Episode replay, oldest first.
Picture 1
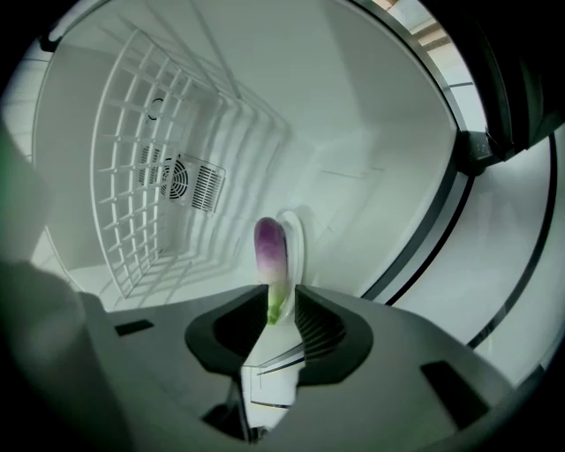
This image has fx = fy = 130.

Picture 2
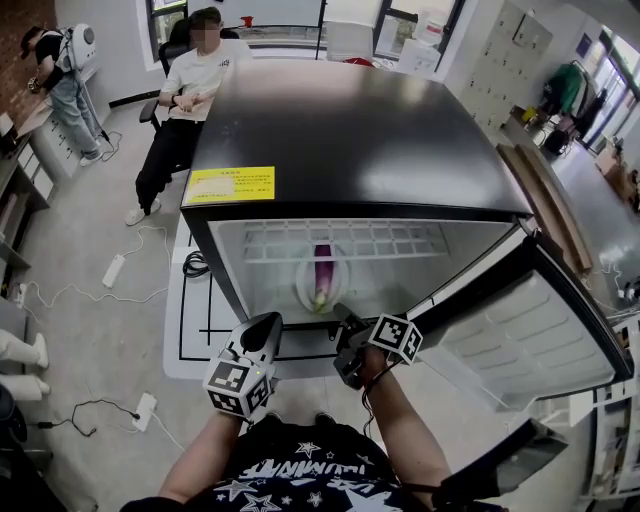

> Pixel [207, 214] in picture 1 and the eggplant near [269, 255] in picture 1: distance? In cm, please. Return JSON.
{"answer_cm": 19.2}
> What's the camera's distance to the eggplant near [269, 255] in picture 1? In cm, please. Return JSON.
{"answer_cm": 15.6}
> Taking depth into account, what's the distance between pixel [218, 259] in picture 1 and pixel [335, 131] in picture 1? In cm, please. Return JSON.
{"answer_cm": 36.0}
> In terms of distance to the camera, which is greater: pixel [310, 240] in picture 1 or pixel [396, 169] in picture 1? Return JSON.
{"answer": "pixel [310, 240] in picture 1"}
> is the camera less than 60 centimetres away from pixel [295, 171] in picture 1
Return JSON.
{"answer": true}
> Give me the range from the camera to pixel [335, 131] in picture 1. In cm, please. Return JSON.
{"answer_cm": 16.2}
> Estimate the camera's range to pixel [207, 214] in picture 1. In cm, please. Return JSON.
{"answer_cm": 26.6}
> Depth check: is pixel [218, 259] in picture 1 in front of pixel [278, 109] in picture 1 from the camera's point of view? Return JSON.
{"answer": false}
